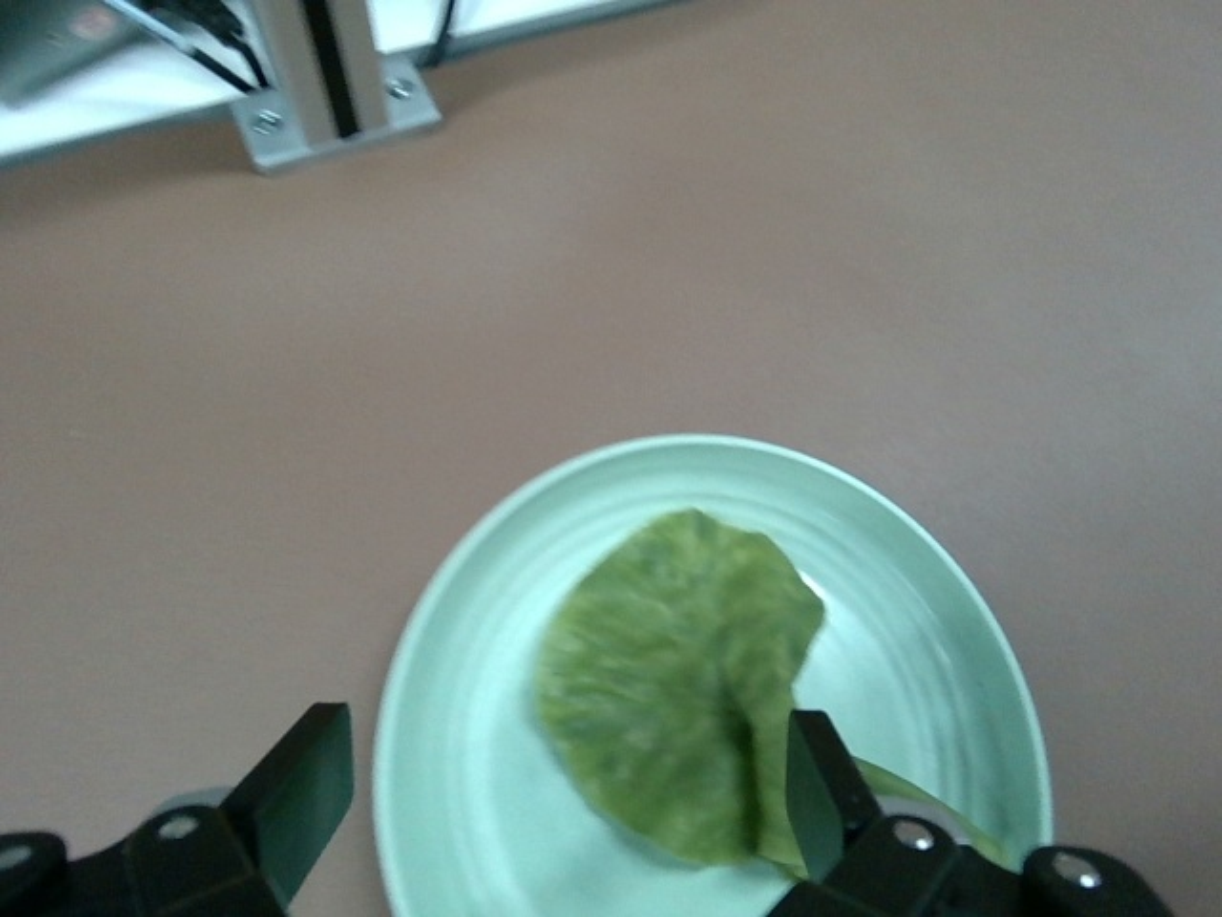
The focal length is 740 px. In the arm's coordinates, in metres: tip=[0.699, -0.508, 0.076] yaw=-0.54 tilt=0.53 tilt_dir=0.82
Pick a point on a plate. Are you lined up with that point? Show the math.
Plate: pixel (485, 830)
Where the gripper would land: (558, 762)
Offset right in the image ≈ -0.021 m
Offset up in the image ≈ -0.018 m
Image right, in the arm's axes = (cos(yaw), sin(yaw)) = (cos(-0.54), sin(-0.54)) = (0.858, -0.514)
Image up, in the arm's axes = (-sin(yaw), cos(yaw)) = (0.514, 0.858)
Move = offset right · image right + offset up · image up = -0.021 · (0.858, -0.514) + (-0.018) · (0.514, 0.858) = (-0.027, -0.005) m
Goal = tip + move = (0.699, -0.508) + (-0.027, -0.005) = (0.672, -0.513) m
Length of the move = √((-0.027)² + (-0.005)²) = 0.027 m
Lined up (within 0.02 m)? 0.027 ≥ 0.02, so no
